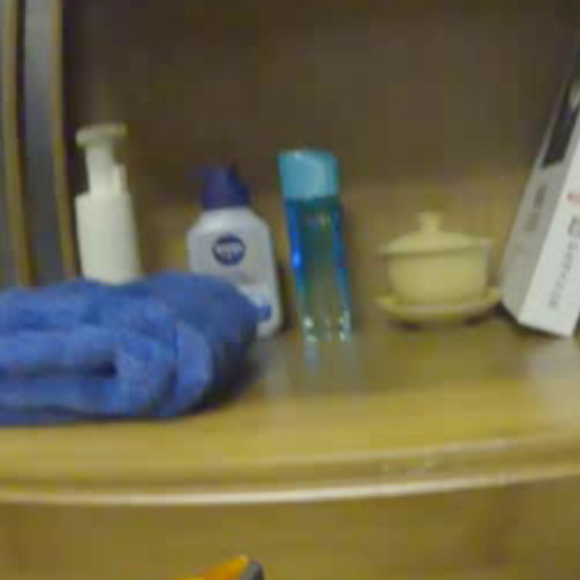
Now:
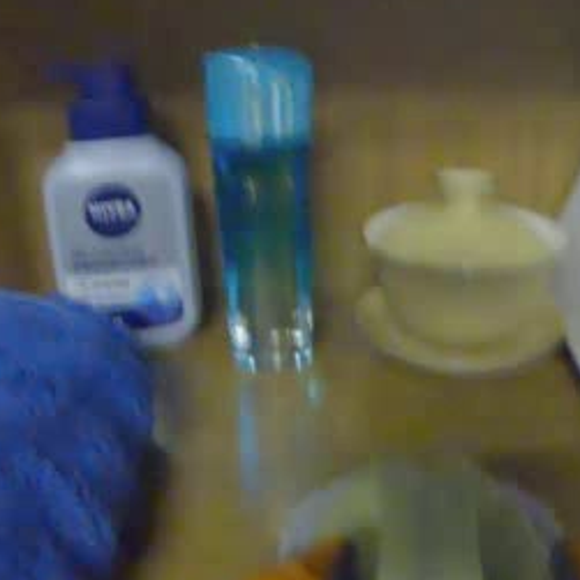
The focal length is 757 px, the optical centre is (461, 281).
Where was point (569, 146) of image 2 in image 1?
[506, 202]
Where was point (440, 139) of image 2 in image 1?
[425, 205]
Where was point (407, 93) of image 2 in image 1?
[401, 179]
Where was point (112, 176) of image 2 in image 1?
[228, 229]
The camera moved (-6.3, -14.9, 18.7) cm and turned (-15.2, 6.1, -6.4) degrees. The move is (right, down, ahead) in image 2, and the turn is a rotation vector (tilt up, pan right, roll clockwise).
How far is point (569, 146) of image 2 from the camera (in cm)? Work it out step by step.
Same point in image 1: (506, 202)
Lens distortion: too large to triangulate
Depth by eye ≈ 37.6 cm
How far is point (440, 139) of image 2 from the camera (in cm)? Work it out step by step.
Same point in image 1: (425, 205)
Lens distortion: too large to triangulate
Depth by eye ≈ 36.6 cm
